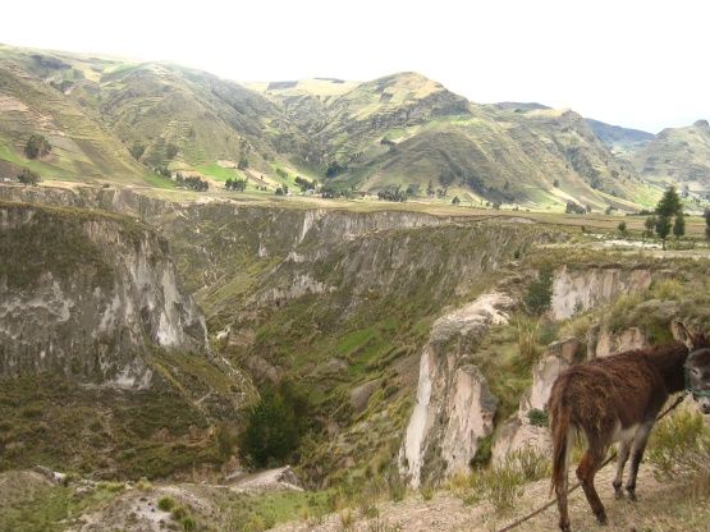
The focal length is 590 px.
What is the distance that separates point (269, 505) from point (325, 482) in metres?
12.2

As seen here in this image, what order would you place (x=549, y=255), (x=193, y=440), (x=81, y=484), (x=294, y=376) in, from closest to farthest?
(x=81, y=484), (x=549, y=255), (x=193, y=440), (x=294, y=376)

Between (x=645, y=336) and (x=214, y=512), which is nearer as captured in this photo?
(x=645, y=336)

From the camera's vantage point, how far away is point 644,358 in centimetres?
835

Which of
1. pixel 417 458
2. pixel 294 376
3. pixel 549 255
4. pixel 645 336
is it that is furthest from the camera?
pixel 294 376

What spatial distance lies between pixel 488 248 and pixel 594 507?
73476 mm

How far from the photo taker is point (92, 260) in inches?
2711

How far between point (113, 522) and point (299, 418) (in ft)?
125

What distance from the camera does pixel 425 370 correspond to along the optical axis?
3500 centimetres

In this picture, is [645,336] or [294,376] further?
[294,376]

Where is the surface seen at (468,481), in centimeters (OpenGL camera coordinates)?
(247, -467, -1267)

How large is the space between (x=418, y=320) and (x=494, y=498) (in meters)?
67.3

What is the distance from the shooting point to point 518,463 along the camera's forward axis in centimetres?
1661

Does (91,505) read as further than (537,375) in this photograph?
Yes

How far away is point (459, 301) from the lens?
52.1m

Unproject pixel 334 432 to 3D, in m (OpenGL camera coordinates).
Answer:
(-2.08, -17.18, -60.45)

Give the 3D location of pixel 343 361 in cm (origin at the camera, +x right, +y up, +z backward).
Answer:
(-146, -1234, -7598)

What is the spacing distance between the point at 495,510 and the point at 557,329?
20.0m

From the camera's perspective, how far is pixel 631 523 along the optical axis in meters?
7.75

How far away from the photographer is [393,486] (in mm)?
14325

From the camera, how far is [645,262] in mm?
38714

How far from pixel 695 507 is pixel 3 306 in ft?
225

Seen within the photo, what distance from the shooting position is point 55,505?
108ft
